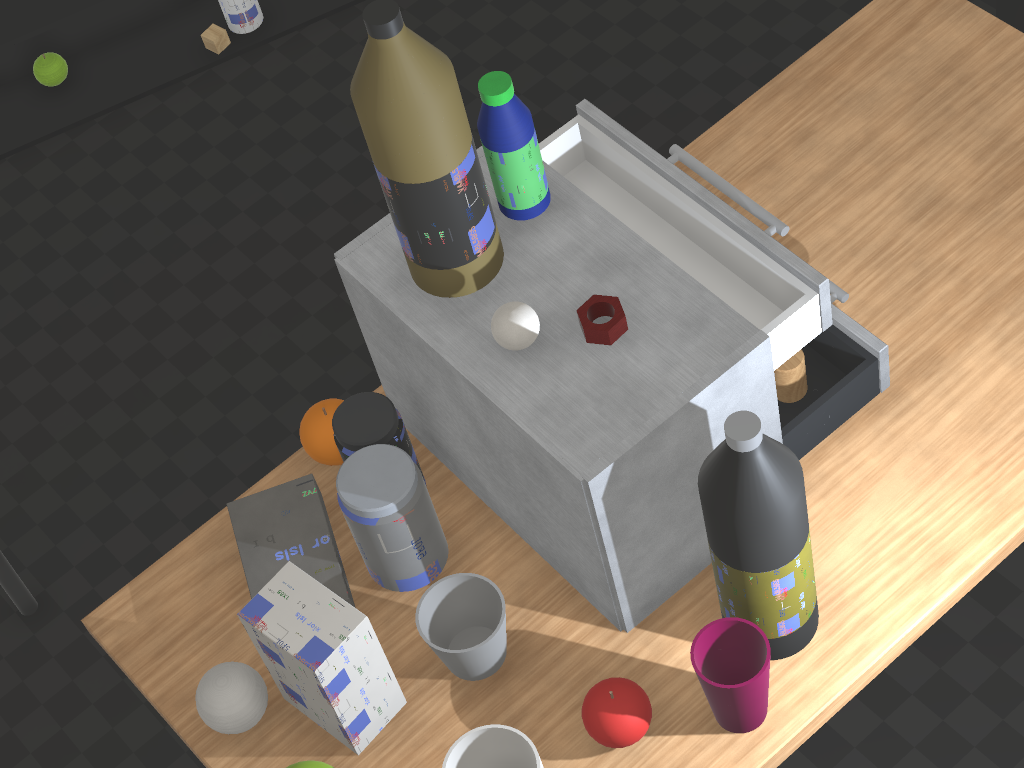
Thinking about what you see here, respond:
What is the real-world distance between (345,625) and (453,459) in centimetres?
28.7

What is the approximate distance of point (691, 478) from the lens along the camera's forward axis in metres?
1.820

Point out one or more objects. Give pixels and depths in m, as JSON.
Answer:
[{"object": "bottle", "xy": [760, 534], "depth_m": 1.697}]

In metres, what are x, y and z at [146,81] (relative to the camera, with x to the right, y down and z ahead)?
(-0.657, -0.543, 3.689)

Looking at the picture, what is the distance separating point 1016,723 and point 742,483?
117.6 centimetres

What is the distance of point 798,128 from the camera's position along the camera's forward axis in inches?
88.41

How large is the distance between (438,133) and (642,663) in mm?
535

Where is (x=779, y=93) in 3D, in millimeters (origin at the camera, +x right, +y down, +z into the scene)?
(297, -323, 2281)

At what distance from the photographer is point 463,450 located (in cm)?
196.3

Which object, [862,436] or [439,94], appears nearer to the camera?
[439,94]

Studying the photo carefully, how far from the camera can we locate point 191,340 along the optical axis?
3.322 m

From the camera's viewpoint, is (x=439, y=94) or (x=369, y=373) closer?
(x=439, y=94)

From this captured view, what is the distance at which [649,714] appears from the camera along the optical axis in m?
1.819

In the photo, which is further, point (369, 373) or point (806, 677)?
point (369, 373)

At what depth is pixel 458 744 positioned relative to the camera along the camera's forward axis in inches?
69.87

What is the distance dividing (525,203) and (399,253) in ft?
0.414

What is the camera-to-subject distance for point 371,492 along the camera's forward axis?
187.7 centimetres

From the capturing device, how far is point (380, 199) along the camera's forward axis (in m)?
3.433
